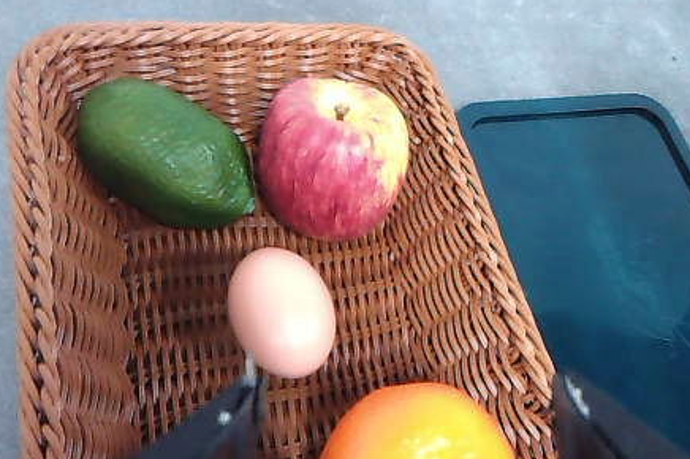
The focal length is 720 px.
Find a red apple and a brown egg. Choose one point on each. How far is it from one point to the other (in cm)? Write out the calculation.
Red apple: pixel (333, 160), depth: about 31.1 cm
Brown egg: pixel (279, 298), depth: about 30.1 cm
Gap across the image: about 6.2 cm
Depth gap = 31.1 - 30.1 = 1.0 cm
Straight-line distance = sqrt(gap across the image^2 + depth gap^2) = sqrt(6.2^2 + 1.0^2) = 6.3 cm
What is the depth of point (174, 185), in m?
0.313
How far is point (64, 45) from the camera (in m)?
0.323
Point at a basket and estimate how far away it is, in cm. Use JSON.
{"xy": [125, 337], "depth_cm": 31.0}
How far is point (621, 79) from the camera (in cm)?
51.3
